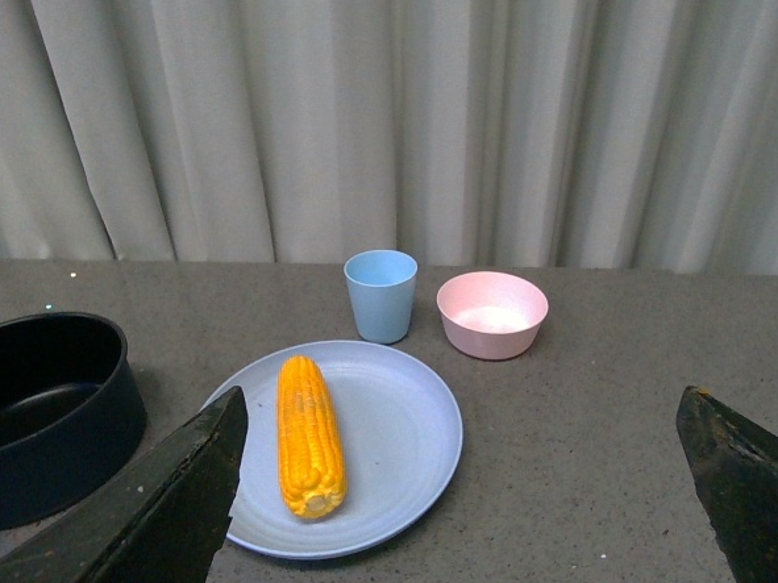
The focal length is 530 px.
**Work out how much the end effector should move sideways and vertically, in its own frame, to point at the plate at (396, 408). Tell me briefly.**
You'd move 0.019 metres left and 0.272 metres down.

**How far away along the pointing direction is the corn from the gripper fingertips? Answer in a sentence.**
The forward offset of the corn from the gripper's fingertips along the tool axis is 0.182 metres.

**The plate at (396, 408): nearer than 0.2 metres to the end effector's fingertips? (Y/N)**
N

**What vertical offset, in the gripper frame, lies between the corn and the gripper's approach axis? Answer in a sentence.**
In the tool frame, the up-or-down offset from the tool line to the corn is 0.229 metres down.

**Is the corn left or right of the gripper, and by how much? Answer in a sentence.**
With respect to the gripper tips, the lateral displacement of the corn is 0.077 metres left.

